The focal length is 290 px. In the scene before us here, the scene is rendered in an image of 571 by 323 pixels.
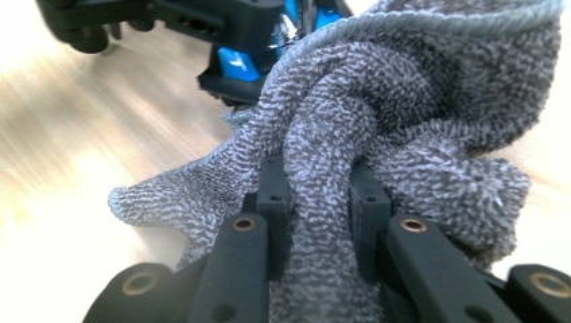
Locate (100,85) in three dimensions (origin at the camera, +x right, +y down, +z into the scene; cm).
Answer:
(-11.6, -4.7, 18.2)

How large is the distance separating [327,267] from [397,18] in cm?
6.3

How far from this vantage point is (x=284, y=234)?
6.7 centimetres

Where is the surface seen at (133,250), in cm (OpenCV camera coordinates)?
(-6.8, 4.1, 13.1)

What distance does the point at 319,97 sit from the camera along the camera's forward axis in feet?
0.26

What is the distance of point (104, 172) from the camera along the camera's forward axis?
0.504 ft

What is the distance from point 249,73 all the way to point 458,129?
0.249 feet

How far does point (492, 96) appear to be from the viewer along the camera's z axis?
2.87 inches

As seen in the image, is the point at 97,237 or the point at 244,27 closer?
the point at 244,27

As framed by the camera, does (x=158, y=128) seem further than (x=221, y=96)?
Yes

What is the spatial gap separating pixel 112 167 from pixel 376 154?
0.447 ft

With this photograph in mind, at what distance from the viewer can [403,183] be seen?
0.248 feet

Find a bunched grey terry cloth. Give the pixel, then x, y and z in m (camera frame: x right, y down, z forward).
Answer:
(404,101), at (0.033, -0.016, 0.080)

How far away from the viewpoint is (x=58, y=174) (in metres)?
0.16

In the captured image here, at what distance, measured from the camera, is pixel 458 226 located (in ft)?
0.23

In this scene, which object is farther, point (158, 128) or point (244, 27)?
point (158, 128)

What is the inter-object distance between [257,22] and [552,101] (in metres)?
0.12

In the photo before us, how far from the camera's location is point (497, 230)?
0.223 feet
